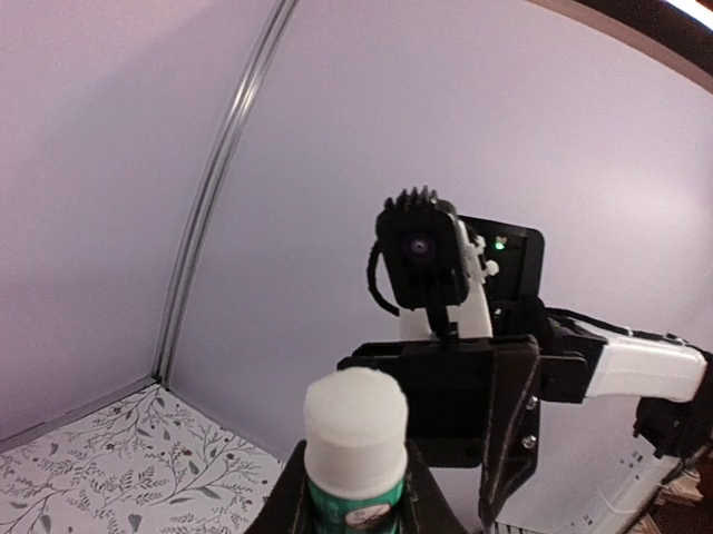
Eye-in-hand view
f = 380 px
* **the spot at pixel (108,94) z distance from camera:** 37.8 cm
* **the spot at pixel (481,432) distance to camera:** 17.3 cm
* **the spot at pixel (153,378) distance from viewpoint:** 69.3 cm
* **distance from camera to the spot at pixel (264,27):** 60.0 cm
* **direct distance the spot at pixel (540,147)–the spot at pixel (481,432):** 50.7 cm
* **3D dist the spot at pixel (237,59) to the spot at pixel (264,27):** 9.0 cm
